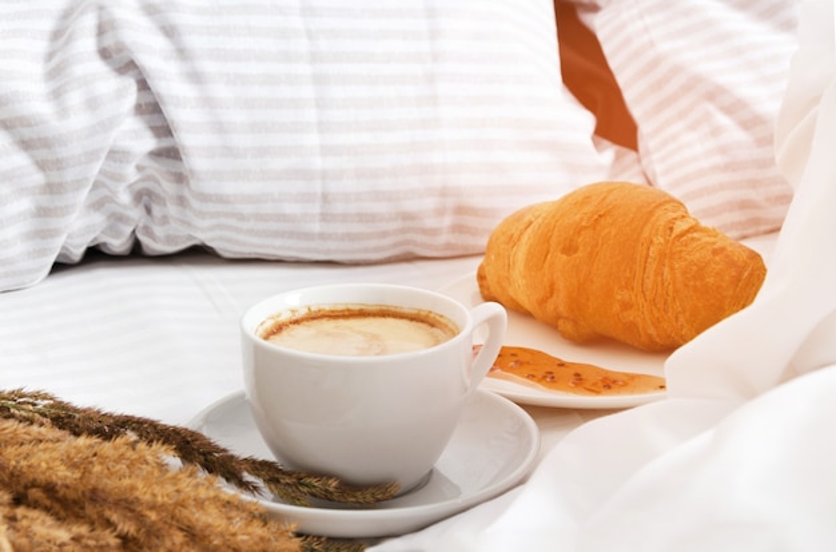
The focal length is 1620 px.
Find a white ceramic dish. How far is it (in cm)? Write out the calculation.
Pixel: (446, 489)
Edge pixels: (192, 428), (532, 465)
Size in the image = sqrt((532 - 192)^2 + (465 - 428)^2) = 342 px
Real size ≈ 14.6 cm
Distance from the camera = focal length * real size / size in the image = 1620 * 14.6 / 342 = 69.2 cm
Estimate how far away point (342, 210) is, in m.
0.99
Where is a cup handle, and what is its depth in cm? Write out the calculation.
Pixel: (490, 341)
Edge pixels: (472, 392), (494, 302)
Size in the image = sqrt((494 - 472)^2 + (392 - 302)^2) = 93 px
Real size ≈ 4.0 cm
Distance from the camera = focal length * real size / size in the image = 1620 * 4.0 / 93 = 69.7 cm
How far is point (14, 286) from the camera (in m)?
0.94
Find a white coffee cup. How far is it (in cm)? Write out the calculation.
Pixel: (363, 388)
Edge pixels: (249, 401), (492, 364)
Size in the image = sqrt((492 - 249)^2 + (401 - 364)^2) = 246 px
Real size ≈ 10.0 cm
Distance from the camera = focal length * real size / size in the image = 1620 * 10.0 / 246 = 65.9 cm
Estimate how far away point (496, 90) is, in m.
1.03
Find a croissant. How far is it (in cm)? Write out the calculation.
Pixel: (618, 267)
Edge pixels: (485, 254), (763, 278)
Size in the image = sqrt((763 - 485)^2 + (278 - 254)^2) = 279 px
Real size ≈ 14.5 cm
Distance from the camera = focal length * real size / size in the image = 1620 * 14.5 / 279 = 84.2 cm
